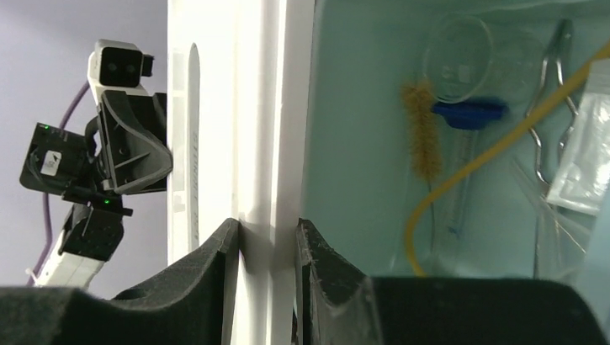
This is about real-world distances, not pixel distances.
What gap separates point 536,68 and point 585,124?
0.060 meters

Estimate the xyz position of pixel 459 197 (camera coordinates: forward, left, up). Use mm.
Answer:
(326, -135, -22)

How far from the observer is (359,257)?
0.340 metres

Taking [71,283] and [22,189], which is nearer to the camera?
[71,283]

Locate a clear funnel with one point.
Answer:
(461, 53)

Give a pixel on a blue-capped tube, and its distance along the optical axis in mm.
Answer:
(468,114), 290 mm

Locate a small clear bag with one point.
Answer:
(594,141)

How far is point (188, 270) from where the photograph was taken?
86 millimetres

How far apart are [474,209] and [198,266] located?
0.978 feet

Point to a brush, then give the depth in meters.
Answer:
(423, 129), 0.312 meters

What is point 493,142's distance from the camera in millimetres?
300

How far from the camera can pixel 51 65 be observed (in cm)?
71.3

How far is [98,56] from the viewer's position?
35.0 centimetres

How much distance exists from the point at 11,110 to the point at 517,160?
2.812 ft

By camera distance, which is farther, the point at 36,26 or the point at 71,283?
the point at 36,26

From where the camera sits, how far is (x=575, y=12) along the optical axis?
247 mm

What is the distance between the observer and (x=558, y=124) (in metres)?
0.267

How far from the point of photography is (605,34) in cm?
23.9

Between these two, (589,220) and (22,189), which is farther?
(22,189)

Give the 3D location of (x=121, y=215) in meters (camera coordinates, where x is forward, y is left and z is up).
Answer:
(0.416, 0.216, -0.051)

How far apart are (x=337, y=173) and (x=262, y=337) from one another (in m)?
0.182
